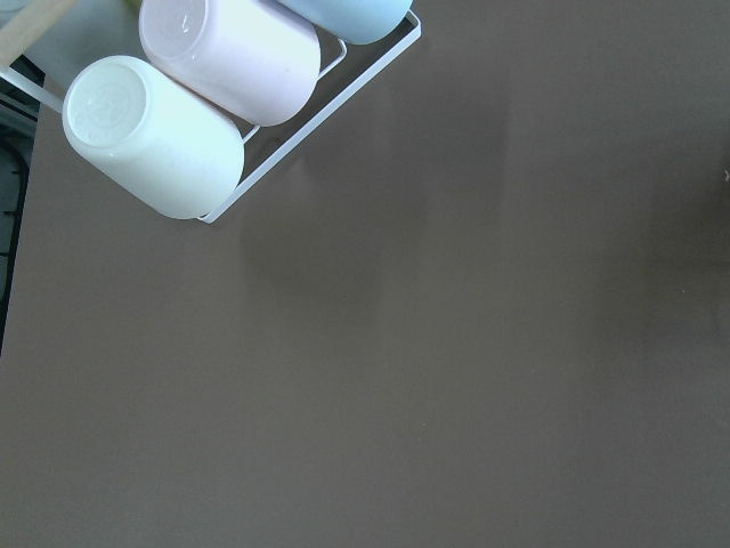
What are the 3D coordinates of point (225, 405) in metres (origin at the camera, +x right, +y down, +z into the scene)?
(-0.107, 0.098, 0.406)

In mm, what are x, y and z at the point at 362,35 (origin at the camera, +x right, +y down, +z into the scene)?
(-2, -148, 326)

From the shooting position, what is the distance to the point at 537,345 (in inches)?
14.88

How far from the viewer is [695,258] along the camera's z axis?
36.9cm

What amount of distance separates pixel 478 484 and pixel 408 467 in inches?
1.97

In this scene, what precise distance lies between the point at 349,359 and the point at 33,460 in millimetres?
270

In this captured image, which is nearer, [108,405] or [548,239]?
[548,239]

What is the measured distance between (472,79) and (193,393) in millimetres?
322

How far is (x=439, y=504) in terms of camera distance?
376mm

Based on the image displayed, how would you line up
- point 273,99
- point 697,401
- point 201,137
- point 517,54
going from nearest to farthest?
point 201,137 < point 273,99 < point 697,401 < point 517,54

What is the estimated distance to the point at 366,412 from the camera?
0.390 meters

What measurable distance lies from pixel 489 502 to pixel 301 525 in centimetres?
13.7

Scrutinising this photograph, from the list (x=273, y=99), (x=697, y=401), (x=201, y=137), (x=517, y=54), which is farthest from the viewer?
(x=517, y=54)

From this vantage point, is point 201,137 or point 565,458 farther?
point 565,458

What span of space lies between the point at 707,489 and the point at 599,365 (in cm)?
10.5

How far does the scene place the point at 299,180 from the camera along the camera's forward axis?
416mm

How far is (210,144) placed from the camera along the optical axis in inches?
11.84

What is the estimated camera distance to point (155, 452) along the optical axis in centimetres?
41.0

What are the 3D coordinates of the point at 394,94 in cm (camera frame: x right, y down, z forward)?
(2.2, -14.2, 41.2)

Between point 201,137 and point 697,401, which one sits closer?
point 201,137

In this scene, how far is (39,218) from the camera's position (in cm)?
44.5

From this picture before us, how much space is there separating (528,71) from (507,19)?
45 mm

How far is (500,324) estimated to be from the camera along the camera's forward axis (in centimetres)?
38.3
